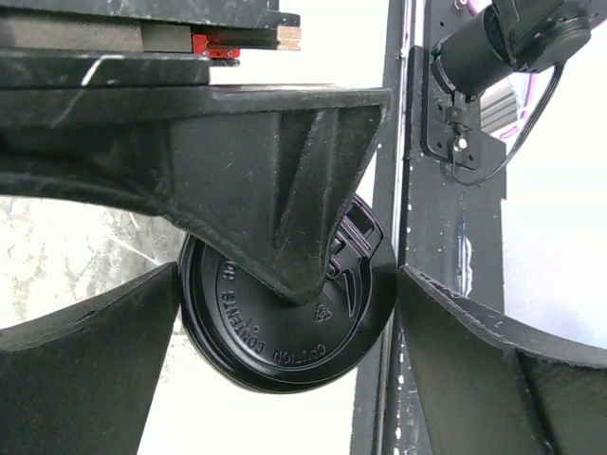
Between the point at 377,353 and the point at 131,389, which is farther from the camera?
the point at 377,353

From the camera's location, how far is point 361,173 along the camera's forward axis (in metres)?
0.112

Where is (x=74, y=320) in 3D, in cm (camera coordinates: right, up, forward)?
(-5.4, -2.2, 8.7)

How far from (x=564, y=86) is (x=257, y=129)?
55.1 centimetres

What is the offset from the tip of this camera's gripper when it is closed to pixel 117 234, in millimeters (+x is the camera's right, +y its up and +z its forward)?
(-106, 15, 74)

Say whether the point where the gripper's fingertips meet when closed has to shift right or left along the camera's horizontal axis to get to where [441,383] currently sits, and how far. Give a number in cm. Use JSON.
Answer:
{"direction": "right", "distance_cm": 4.4}

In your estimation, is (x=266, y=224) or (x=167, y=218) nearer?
(x=167, y=218)

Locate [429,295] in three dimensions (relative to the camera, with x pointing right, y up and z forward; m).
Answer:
(0.038, -0.020, 0.111)

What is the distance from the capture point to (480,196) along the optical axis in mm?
361

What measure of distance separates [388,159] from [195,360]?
0.226 metres

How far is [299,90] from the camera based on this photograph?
80 mm

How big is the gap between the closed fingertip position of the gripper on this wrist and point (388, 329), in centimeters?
17.5

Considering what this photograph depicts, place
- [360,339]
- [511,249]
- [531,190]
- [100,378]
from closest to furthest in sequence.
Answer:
[100,378] → [360,339] → [511,249] → [531,190]

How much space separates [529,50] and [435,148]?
10.1cm

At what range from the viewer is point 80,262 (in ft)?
0.698

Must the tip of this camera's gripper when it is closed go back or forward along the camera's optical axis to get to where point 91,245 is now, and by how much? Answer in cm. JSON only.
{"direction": "forward", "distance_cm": 6.8}

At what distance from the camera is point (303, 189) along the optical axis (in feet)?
0.350

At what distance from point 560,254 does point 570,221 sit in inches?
2.00

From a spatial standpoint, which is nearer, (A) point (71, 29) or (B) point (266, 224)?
(A) point (71, 29)

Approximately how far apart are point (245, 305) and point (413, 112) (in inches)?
11.35

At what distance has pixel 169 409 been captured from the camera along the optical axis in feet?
0.713

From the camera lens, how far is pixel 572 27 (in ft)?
0.838

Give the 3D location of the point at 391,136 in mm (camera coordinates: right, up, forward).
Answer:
(81, 85, 337)

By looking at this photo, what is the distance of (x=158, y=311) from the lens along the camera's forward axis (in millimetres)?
127

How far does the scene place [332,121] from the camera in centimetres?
10.0

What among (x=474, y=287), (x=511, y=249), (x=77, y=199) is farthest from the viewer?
(x=511, y=249)

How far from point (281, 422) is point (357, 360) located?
0.445 ft
